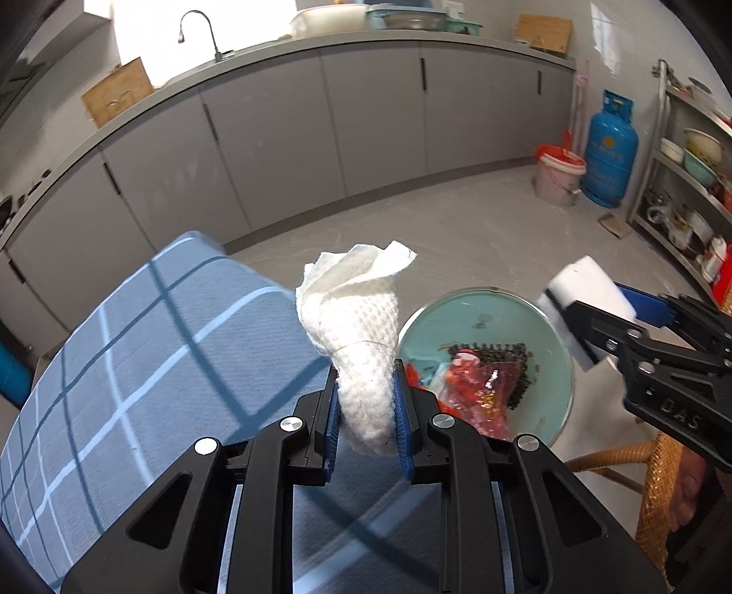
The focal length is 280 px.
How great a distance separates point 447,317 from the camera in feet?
1.151

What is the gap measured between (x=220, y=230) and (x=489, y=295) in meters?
1.060

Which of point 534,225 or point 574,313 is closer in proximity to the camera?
point 574,313

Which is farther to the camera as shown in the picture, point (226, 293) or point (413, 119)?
point (413, 119)

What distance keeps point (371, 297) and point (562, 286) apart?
0.368 feet

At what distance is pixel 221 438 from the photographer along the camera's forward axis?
0.539 feet

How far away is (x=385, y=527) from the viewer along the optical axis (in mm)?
117

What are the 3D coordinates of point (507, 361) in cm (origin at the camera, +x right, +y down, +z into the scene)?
(19.4, 8.3, 33.8)

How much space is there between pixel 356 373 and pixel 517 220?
4.036 ft

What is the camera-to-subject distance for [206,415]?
176mm

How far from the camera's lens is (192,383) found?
195 millimetres

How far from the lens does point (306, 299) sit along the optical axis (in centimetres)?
12.4

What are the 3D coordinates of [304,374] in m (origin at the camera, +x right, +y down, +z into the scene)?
(-0.040, 0.052, 0.189)

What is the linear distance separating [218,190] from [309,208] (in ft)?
1.296

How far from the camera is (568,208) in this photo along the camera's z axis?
1.094m

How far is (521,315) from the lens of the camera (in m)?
0.325

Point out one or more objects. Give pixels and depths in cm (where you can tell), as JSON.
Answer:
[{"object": "blue gas cylinder", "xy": [611, 151]}, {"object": "pink bucket", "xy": [556, 176], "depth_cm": 98.2}, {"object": "crumpled white paper towel", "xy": [362, 329], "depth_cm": 11.6}, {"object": "metal shelf", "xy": [686, 183]}, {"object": "foam block", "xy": [586, 283], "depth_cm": 13.2}, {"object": "wicker chair", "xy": [659, 494]}]

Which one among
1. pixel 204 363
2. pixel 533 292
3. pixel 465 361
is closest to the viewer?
pixel 204 363
